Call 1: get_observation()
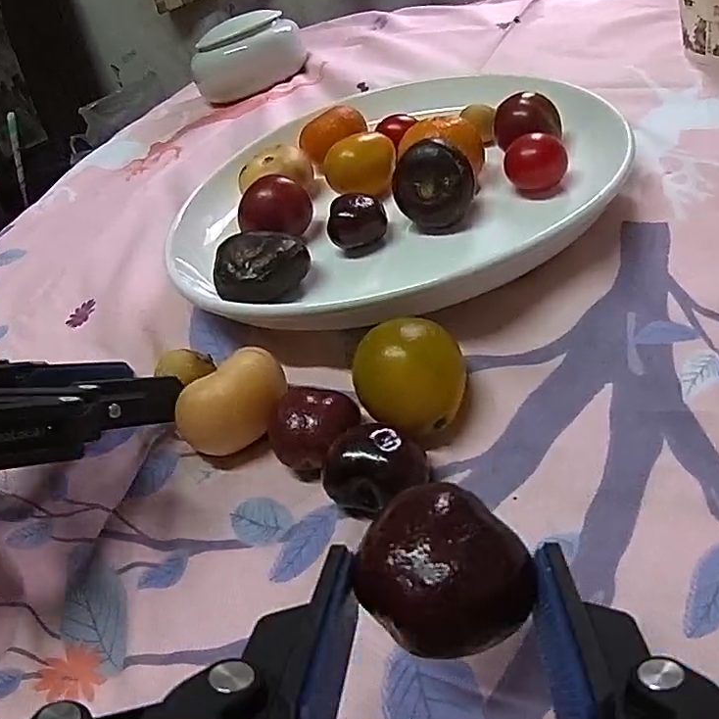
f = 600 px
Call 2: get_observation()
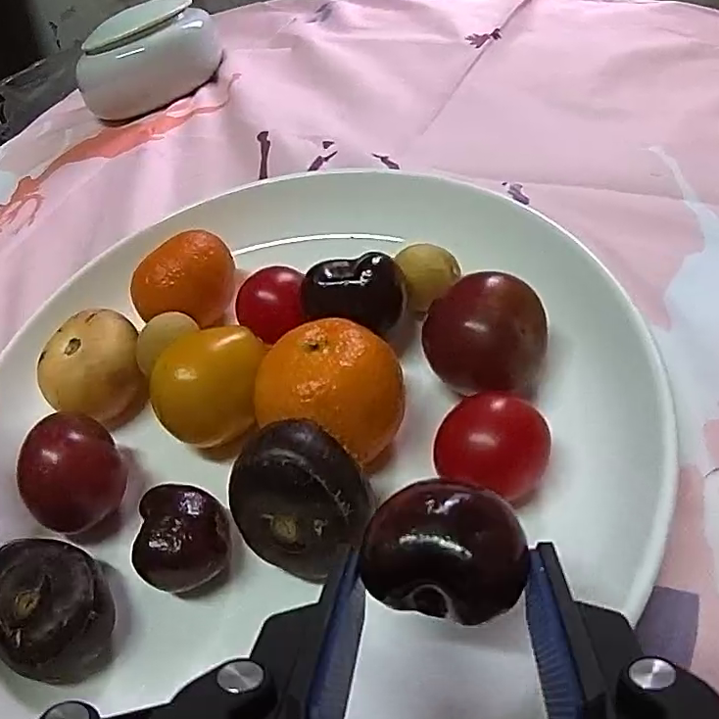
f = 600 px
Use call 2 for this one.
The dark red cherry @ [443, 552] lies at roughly 108 millimeters from the camera.
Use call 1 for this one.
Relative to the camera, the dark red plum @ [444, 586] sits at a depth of 104 millimeters.
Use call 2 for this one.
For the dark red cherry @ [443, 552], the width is 32 millimeters.
